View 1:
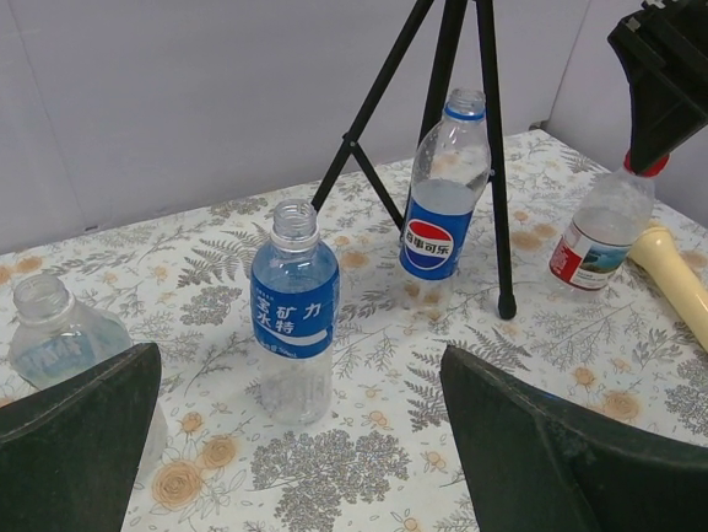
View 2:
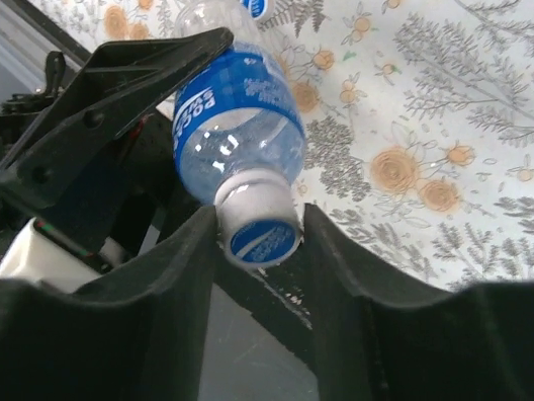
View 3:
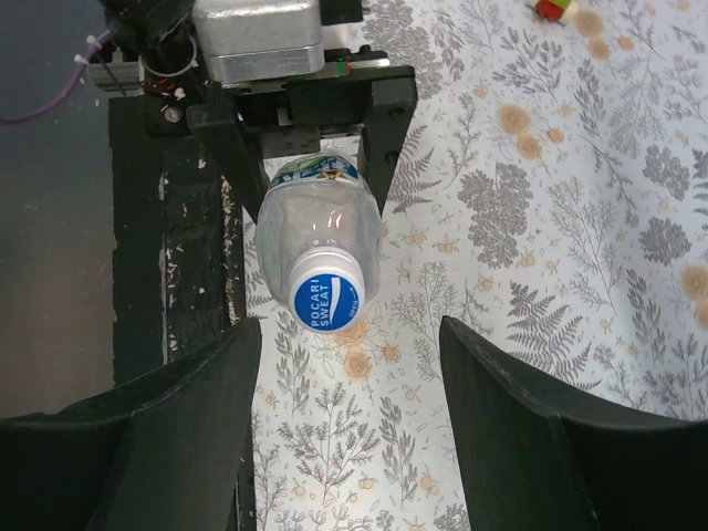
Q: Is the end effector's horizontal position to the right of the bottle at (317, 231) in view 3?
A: Yes.
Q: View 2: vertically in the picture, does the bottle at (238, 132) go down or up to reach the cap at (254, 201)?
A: Down.
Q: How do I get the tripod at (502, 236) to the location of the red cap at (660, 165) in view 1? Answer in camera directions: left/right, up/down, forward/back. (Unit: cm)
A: Right 12.1 centimeters, up 5.7 centimeters, back 5.2 centimeters.
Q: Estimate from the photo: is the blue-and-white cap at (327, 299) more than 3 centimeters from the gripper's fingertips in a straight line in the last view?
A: No.
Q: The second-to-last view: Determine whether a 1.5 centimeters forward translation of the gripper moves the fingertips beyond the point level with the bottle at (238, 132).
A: No.
